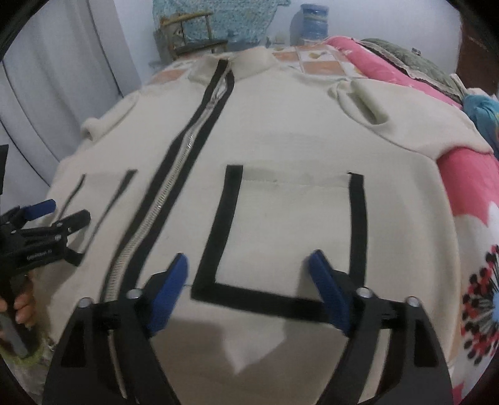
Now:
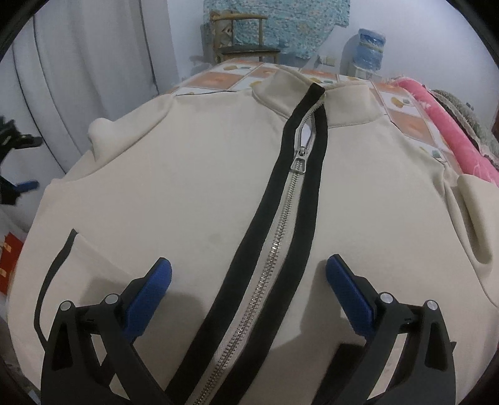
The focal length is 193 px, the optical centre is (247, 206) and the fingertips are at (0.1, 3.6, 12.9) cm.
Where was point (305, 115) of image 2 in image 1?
[220, 80]
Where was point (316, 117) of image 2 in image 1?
[228, 78]
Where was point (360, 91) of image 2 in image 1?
[257, 53]
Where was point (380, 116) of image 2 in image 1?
[277, 65]
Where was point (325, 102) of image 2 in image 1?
[232, 68]
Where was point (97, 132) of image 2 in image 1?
[90, 124]
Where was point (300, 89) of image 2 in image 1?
[213, 65]
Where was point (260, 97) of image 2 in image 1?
[192, 77]
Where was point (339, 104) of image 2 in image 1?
[241, 66]
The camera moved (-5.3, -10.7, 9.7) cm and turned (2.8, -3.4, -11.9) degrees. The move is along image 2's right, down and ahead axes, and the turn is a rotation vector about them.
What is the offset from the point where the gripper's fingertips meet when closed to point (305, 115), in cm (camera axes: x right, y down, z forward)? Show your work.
In image 1: (220, 80)
Lens distortion: too large to triangulate
Depth by eye ~ 19.5 cm
Right of the camera ~ 6.6 cm
Down from the camera ~ -10.3 cm
From the fingertips = (right, down, depth) - fingertips = (6.6, -10.3, 19.5) - (0.1, 3.6, 12.9) = (6.5, -13.9, 6.6) cm
If I closed now, would that point be between the fingertips? no
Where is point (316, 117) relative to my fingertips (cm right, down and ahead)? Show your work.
In image 1: (228, 78)
Lens distortion: too large to triangulate
Depth by eye ~ 19.8 cm
Right of the camera ~ 8.0 cm
Down from the camera ~ -10.4 cm
From the fingertips = (right, down, depth) - fingertips = (8.0, -10.4, 19.8) - (0.1, 3.6, 12.9) = (7.9, -14.0, 6.9) cm
If I closed now, would that point be between the fingertips? no
